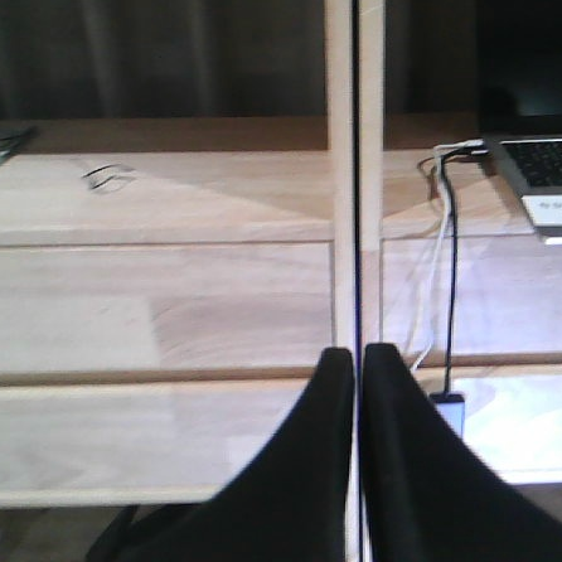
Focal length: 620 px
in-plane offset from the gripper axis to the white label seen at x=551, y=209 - right by 16.7 cm / down by 10.1 cm
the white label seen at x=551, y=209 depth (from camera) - 52.0 cm
